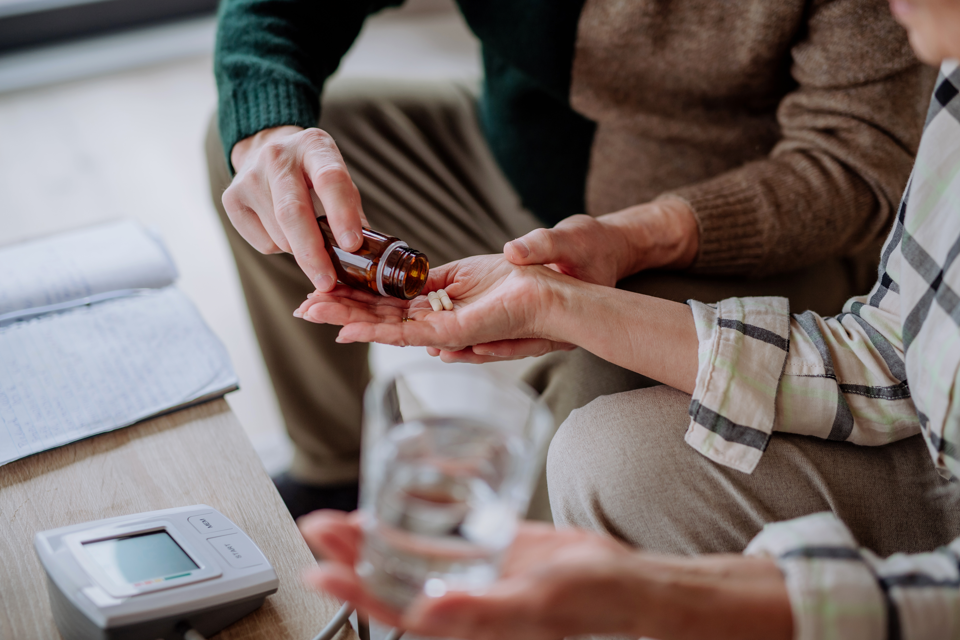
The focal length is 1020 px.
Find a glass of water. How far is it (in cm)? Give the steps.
Location: (444, 476)
Opposite edges: (404, 606), (479, 366)
Size in pixels = sqrt((479 - 404)**2 + (606 - 366)**2) = 251 px
Real size ~ 12.9 cm
Depth = focal length * real size / size in pixels = 1020 * 12.9 / 251 = 52.4 cm
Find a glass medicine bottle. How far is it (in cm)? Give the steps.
Location: (378, 264)
Opposite edges: (324, 244), (425, 281)
Size in pixels = sqrt((425 - 324)**2 + (281 - 244)**2) = 108 px
Real size ~ 7.8 cm
Depth = focal length * real size / size in pixels = 1020 * 7.8 / 108 = 73.7 cm
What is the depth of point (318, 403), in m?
1.077
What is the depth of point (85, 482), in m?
0.670
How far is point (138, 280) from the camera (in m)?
0.834
